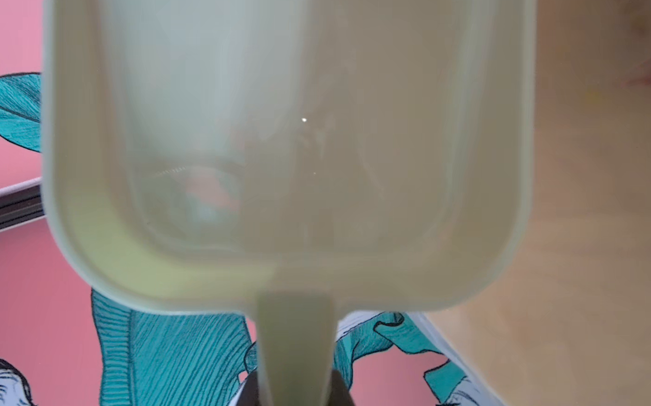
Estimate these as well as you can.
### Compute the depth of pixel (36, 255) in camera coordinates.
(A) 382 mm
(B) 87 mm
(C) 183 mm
A

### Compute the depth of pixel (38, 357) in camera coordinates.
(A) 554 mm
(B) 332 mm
B

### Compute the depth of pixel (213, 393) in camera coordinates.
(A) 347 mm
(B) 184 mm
A

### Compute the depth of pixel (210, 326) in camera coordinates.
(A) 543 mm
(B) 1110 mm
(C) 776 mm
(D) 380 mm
D

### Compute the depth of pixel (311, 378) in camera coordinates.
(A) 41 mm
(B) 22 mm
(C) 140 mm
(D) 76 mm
D

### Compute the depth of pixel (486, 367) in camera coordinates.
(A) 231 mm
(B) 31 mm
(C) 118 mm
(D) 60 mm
C

